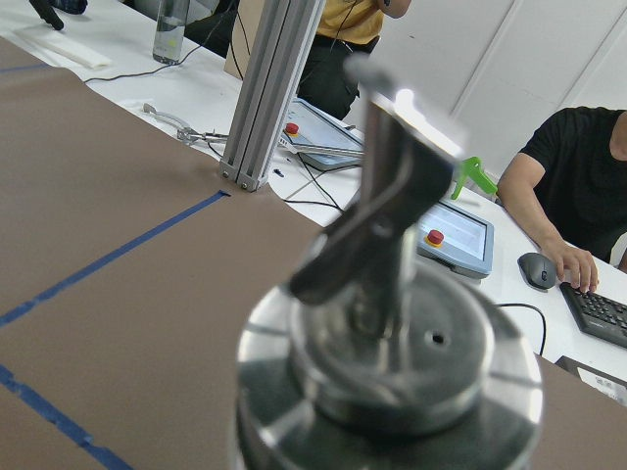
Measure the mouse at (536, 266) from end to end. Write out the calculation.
Actual size: about 8.7 cm
Edges: (531, 253), (547, 289)
Apparent size = sqrt((547 - 531)^2 + (289 - 253)^2) = 39 px
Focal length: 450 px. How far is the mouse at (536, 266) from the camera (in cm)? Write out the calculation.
Depth = focal length * actual size / apparent size = 450 * 8.7 / 39 = 100.4 cm
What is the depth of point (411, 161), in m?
0.119
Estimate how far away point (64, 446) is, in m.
0.313
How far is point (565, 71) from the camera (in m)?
2.070
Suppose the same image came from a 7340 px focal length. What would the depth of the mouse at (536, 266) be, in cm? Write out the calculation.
Depth = focal length * actual size / apparent size = 7340 * 8.7 / 39 = 1637.4 cm
